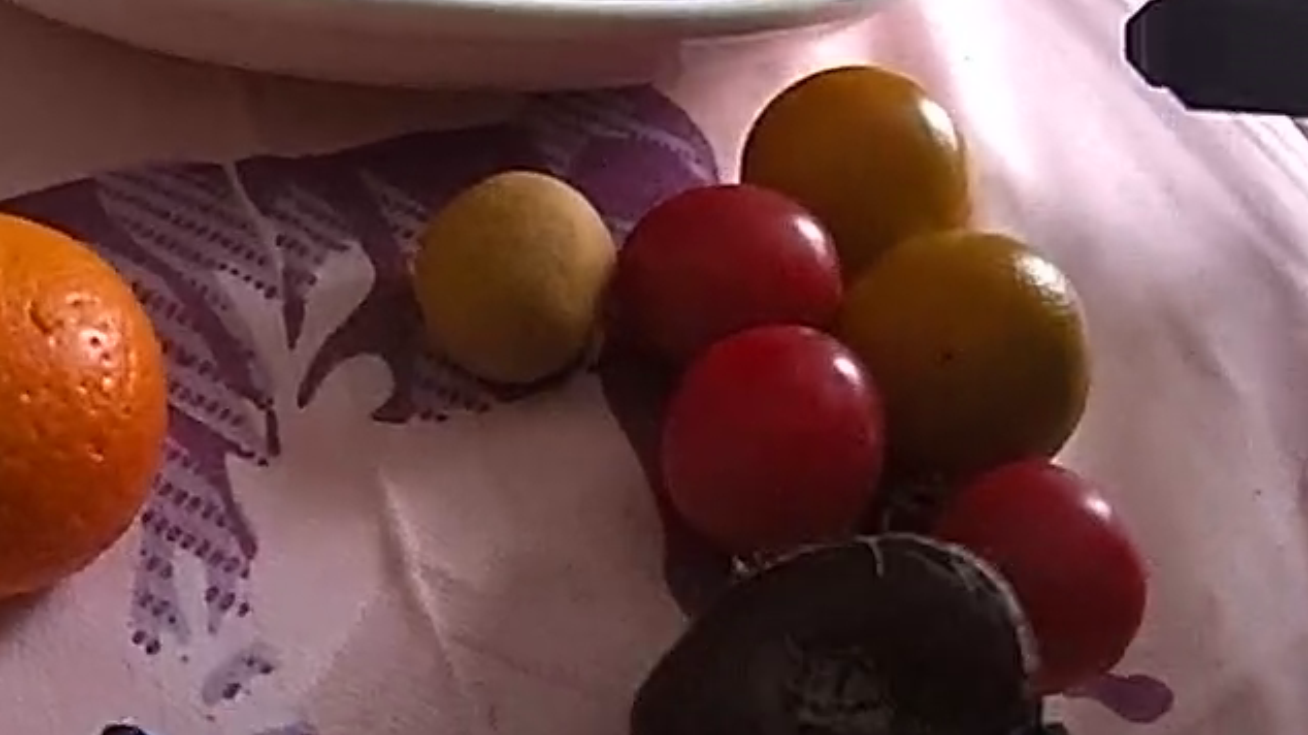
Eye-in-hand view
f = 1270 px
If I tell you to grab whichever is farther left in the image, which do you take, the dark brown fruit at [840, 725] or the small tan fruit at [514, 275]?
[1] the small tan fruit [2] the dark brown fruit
[1]

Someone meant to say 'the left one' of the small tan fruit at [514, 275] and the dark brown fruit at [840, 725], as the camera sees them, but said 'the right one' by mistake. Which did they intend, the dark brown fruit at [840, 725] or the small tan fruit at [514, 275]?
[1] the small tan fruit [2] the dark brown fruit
[1]

